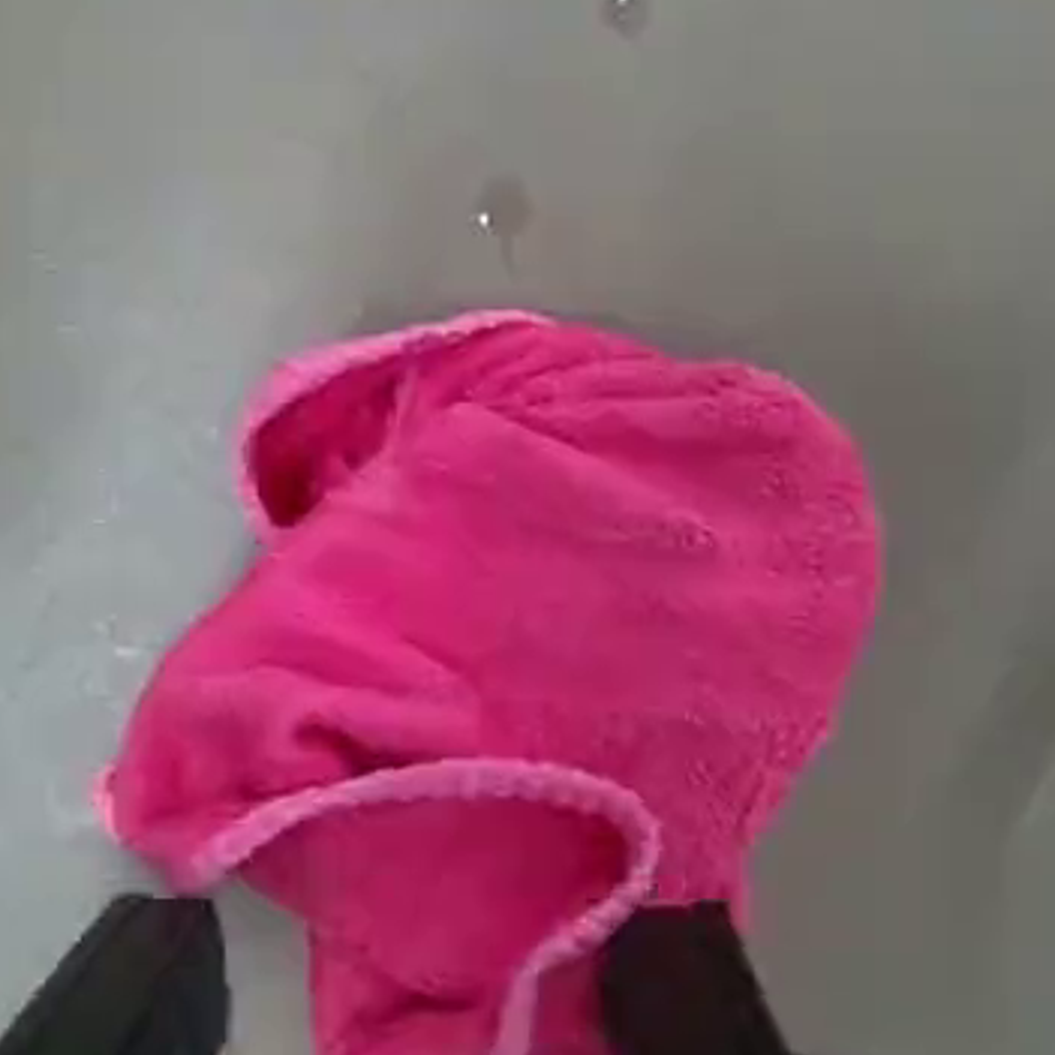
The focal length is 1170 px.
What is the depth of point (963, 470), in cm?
19.7
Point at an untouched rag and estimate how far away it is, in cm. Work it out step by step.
Pixel: (512, 683)
Edges: (313, 1025), (649, 349)
Size in pixels = √((649 − 313)² + (1025 − 349)²) = 755 px
Real size ≈ 11.4 cm
Depth = focal length × real size / size in pixels = 1170 × 11.4 / 755 = 17.7 cm
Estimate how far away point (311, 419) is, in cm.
17.0
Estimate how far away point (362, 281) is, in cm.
18.6
